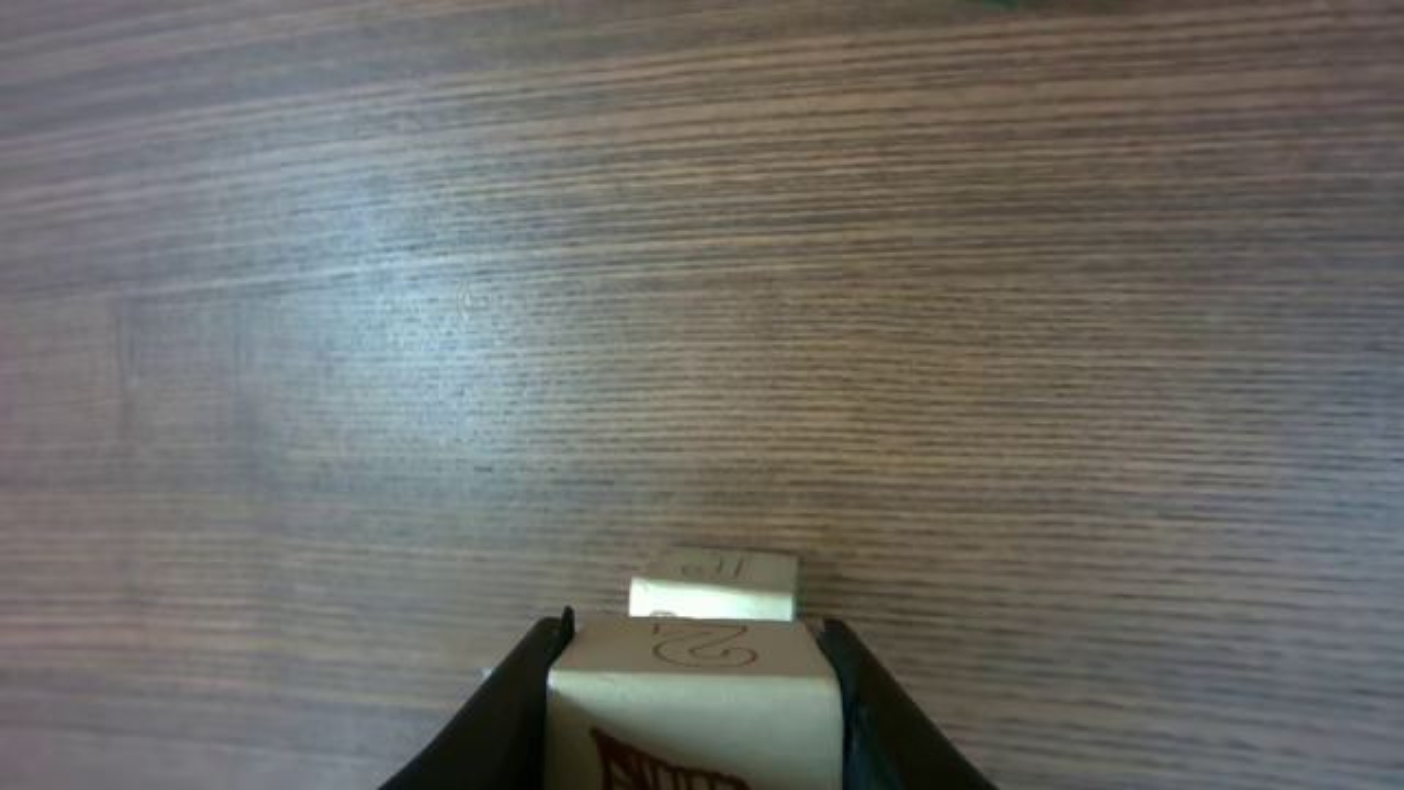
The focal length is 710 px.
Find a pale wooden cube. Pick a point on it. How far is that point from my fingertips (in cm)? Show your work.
Where the fingertips would meet: pixel (693, 655), depth ≈ 9.5 cm
Pale wooden cube: pixel (705, 582), depth ≈ 13.3 cm
Ahead = object depth − fingertip depth = 13.3 − 9.5 = 3.8 cm
Right of the fingertips ≈ 0.2 cm
Down from the fingertips ≈ 0.0 cm
Straight-line distance = √(ahead² + right² + down²) = √(3.8² + 0.2² + 0.0²) = 3.8 cm
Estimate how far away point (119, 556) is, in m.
0.189
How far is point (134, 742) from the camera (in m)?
0.190
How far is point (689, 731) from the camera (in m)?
0.075
